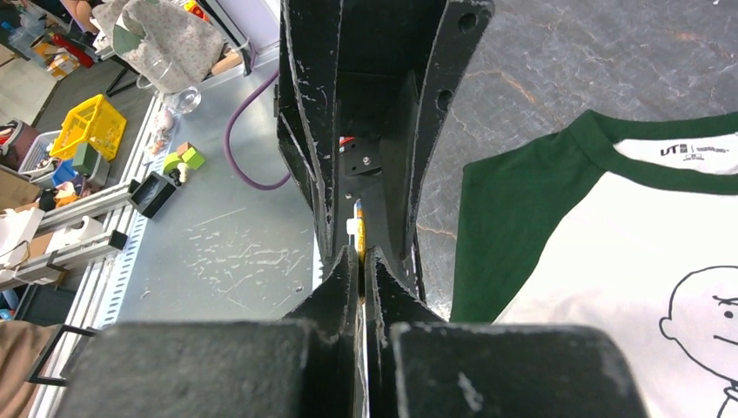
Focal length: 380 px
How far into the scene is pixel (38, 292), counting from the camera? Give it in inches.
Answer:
66.5 inches
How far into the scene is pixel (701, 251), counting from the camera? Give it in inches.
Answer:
12.1 inches
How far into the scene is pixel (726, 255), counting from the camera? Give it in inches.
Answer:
11.8 inches
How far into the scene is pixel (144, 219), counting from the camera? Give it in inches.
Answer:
25.8 inches
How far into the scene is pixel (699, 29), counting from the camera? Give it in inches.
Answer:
16.2 inches
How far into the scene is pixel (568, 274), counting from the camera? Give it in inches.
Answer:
13.1 inches
